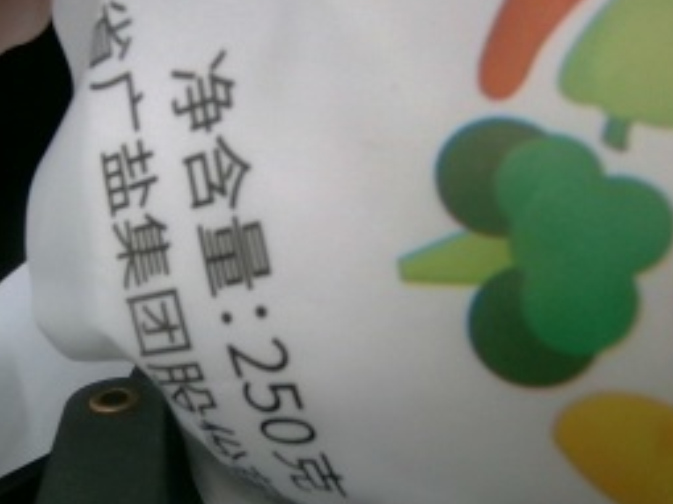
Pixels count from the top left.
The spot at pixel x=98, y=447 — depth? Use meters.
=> Looks like 0.07 meters.
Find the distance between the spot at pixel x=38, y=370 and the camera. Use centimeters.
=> Roughly 28 centimeters from the viewpoint.
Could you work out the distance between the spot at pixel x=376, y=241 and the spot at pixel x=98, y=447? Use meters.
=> Around 0.05 meters, point to point.
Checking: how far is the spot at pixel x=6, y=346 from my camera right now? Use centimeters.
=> About 31 centimeters from the camera.
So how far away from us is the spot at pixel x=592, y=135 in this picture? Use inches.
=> About 2 inches from the camera.
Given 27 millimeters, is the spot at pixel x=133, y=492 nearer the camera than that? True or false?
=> false
